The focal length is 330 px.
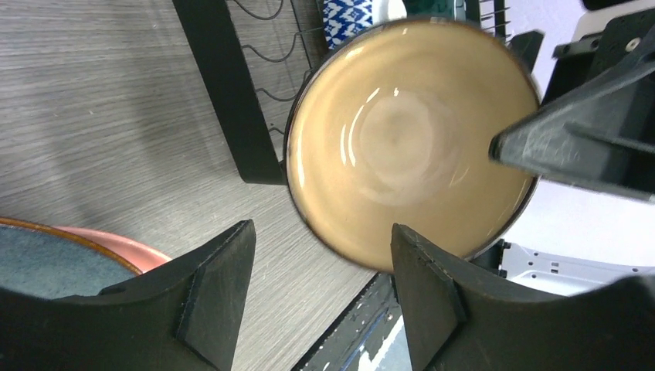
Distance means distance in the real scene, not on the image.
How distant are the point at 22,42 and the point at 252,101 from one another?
12.5cm

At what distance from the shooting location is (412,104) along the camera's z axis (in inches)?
6.91

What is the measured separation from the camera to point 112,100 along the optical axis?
0.702 feet

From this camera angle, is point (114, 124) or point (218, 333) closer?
point (218, 333)

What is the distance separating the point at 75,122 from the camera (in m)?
0.20

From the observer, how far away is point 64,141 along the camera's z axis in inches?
7.67

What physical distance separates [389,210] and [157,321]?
14.1 cm

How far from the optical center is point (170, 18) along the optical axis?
0.797 feet

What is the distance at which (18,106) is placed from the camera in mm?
179

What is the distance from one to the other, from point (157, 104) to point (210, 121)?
4.4 cm

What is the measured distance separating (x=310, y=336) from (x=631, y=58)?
0.36 metres

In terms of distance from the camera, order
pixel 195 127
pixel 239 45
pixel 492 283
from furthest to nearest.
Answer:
pixel 195 127 → pixel 239 45 → pixel 492 283

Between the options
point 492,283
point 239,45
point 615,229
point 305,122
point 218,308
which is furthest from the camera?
point 615,229

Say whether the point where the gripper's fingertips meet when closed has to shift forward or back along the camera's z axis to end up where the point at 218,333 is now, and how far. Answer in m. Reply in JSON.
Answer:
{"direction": "back", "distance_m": 0.049}

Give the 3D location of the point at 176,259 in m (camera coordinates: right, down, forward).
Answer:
(-0.044, 0.021, 0.096)

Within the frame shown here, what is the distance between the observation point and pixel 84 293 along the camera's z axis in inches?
5.84

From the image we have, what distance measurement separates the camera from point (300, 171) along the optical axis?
0.536ft

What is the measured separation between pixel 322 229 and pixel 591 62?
0.661 feet

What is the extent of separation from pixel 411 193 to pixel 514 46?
149mm

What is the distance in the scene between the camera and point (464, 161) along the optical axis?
18.1 centimetres

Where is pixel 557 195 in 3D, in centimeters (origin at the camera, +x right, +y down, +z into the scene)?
(48.6, 1.9, 70.0)

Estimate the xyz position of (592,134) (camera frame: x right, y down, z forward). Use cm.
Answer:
(12.4, -2.4, 15.5)

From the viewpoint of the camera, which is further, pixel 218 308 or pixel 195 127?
pixel 195 127

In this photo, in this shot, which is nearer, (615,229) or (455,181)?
(455,181)

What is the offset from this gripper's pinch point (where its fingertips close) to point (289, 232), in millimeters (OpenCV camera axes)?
(-37, 30, 200)

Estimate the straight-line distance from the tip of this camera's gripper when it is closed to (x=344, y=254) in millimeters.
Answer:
35

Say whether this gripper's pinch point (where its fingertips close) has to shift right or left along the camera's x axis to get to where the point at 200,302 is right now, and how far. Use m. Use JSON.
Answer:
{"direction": "left", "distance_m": 0.029}
